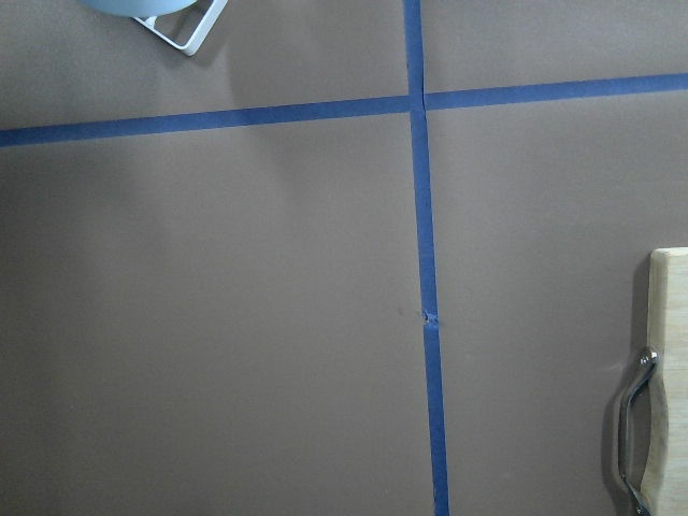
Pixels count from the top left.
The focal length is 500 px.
The point at (204, 378) lies at roughly thirty-two centimetres from the camera.
The scene depth at the point at (253, 260) is thirty-one centimetres.
The photo places the point at (498, 303) at a depth of thirty-two centimetres.
Measured from the camera, the point at (148, 456) is thirty-three centimetres away.
The distance from the point at (148, 456) to the point at (498, 303) is twenty-five centimetres.
The range from the camera to the point at (204, 474) is thirty-three centimetres.
The distance between the camera and the point at (9, 468) comes out to thirty-three centimetres.
The distance between the lens and the point at (413, 244) is thirty-one centimetres.
